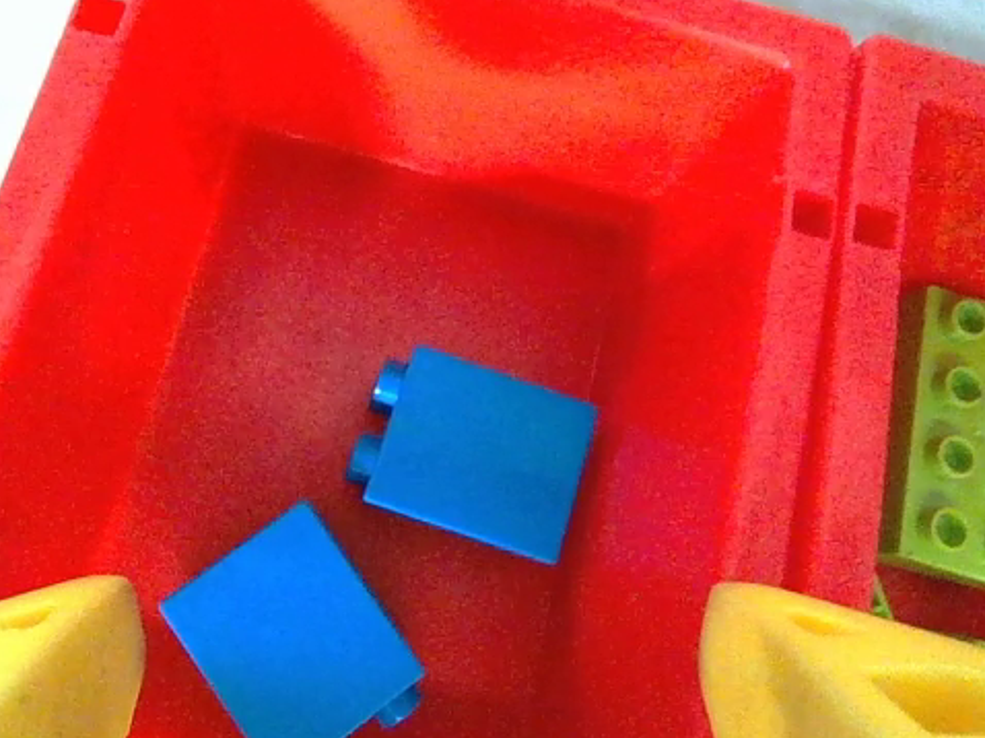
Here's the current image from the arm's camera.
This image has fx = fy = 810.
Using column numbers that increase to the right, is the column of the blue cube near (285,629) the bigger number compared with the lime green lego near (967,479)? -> no
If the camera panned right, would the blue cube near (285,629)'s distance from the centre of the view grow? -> yes
